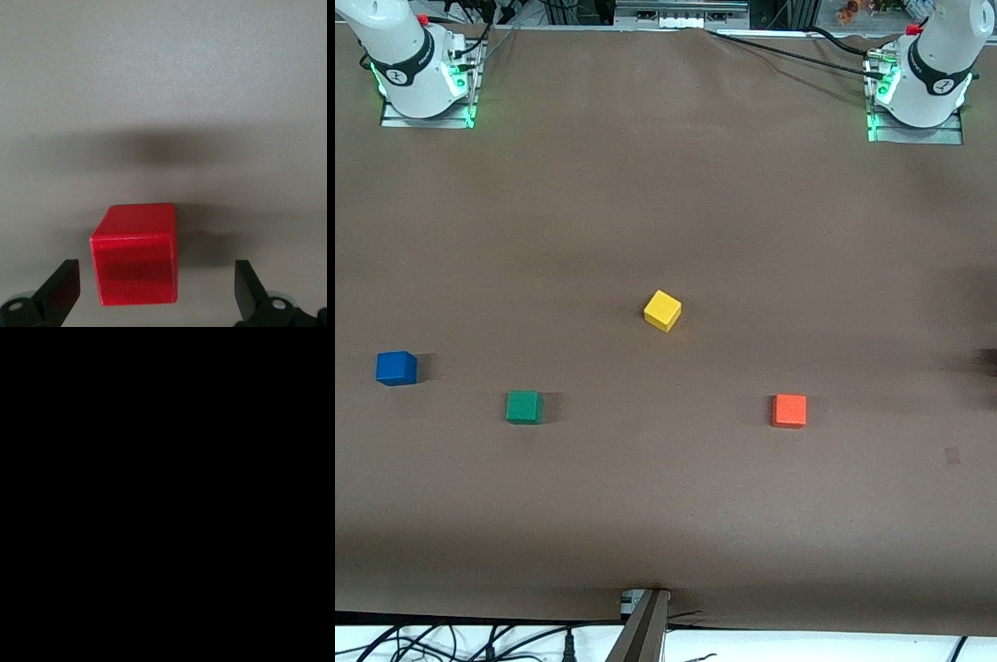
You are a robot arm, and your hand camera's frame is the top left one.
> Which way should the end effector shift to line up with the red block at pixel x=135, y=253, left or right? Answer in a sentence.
To reach the red block at pixel x=135, y=253, the hand has to go left.
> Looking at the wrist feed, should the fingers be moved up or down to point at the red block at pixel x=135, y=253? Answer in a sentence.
In the wrist camera image, pointing straight at the red block at pixel x=135, y=253 requires the gripper to move up.
